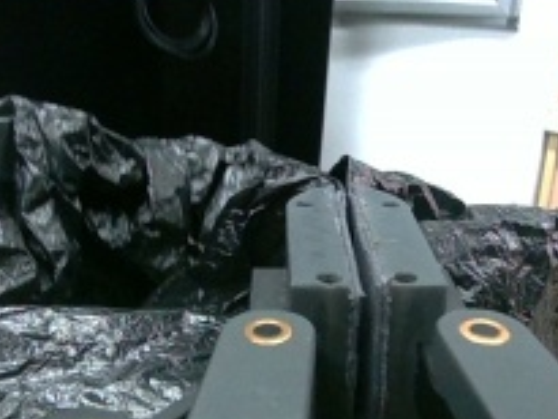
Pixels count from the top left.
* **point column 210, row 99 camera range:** 173.1 cm.
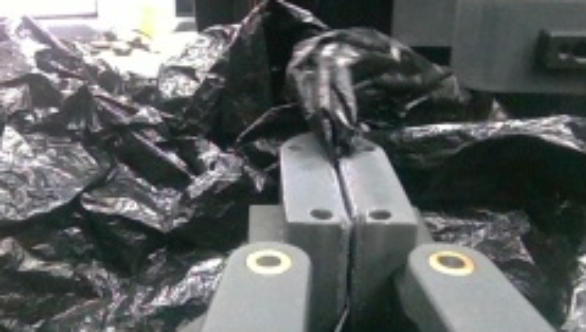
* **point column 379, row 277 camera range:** 8.2 cm.
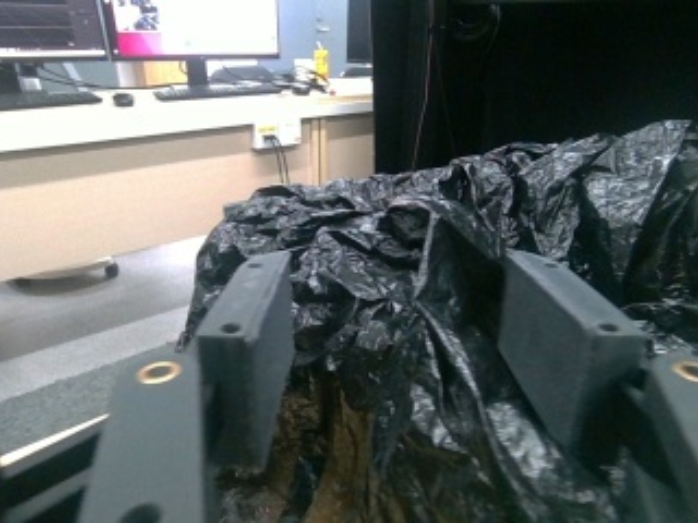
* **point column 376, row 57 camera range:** 138.3 cm.
